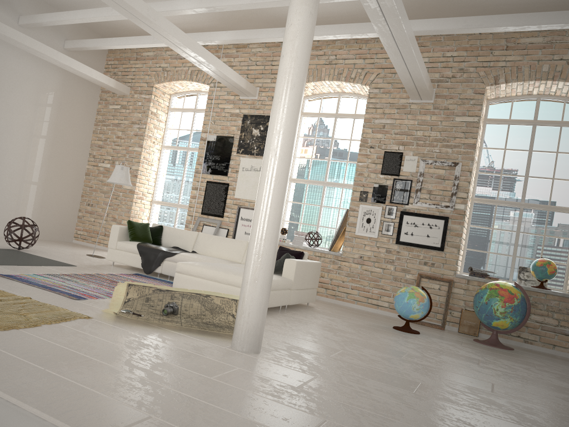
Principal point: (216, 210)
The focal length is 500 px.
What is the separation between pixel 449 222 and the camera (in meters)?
7.58

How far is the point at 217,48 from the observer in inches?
396

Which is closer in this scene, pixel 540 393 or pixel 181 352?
pixel 181 352

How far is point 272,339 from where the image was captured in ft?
14.9

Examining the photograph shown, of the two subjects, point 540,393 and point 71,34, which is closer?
point 540,393

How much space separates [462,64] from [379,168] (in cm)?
201

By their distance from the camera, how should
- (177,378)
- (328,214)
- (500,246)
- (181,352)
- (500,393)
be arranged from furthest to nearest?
(328,214) > (500,246) > (500,393) > (181,352) > (177,378)

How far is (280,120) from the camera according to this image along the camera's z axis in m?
3.92

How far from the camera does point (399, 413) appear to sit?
119 inches

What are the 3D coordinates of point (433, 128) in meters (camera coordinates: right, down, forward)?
(3.44, -1.30, 7.84)

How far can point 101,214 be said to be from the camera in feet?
36.5

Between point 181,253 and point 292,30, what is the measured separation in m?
4.30

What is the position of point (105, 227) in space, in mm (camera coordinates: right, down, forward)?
(-2454, 359, 11013)

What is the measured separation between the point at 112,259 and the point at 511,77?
22.1ft

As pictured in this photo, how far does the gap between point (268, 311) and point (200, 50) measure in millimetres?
4139

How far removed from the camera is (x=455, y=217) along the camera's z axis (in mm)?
7545

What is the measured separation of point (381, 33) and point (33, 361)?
16.9ft

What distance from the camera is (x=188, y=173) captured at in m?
10.9

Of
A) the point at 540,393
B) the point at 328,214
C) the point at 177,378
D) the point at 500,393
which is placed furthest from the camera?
the point at 328,214

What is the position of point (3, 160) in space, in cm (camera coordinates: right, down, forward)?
(-414, -97, 963)

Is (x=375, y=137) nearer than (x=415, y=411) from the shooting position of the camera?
No

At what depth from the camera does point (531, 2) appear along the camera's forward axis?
6.94 metres

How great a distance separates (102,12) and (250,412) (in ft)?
24.9
